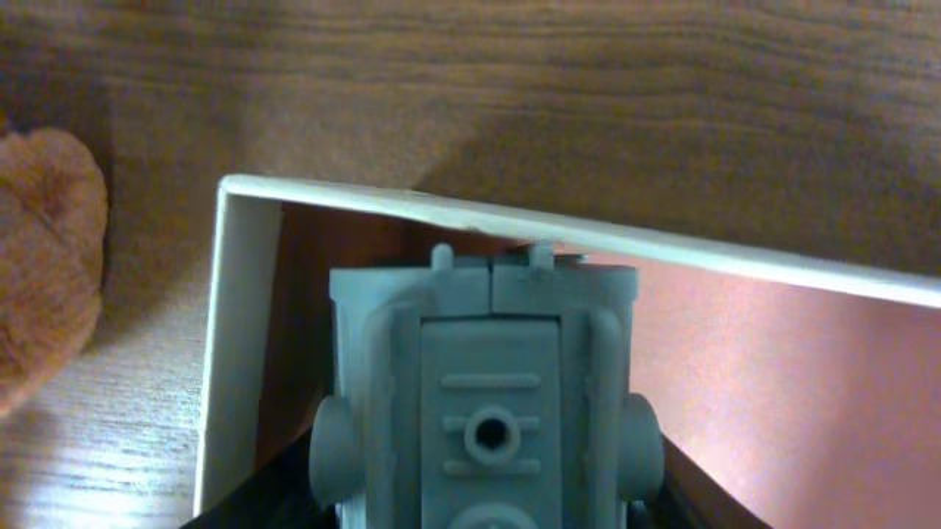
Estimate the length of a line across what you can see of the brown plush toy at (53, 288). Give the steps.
Physical size ≈ 7.8 cm
Edge pixels: (53, 130), (53, 375)
Apparent size = 375 - 130 = 245 px
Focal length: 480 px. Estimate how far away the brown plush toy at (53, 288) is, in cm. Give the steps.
Depth = focal length × physical size / apparent size = 480 × 7.8 / 245 = 15.3 cm
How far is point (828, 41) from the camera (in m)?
0.134
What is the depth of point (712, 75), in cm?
13.9
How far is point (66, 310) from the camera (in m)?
0.148
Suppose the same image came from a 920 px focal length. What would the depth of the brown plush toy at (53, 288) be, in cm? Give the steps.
Depth = focal length × physical size / apparent size = 920 × 7.8 / 245 = 29.3 cm
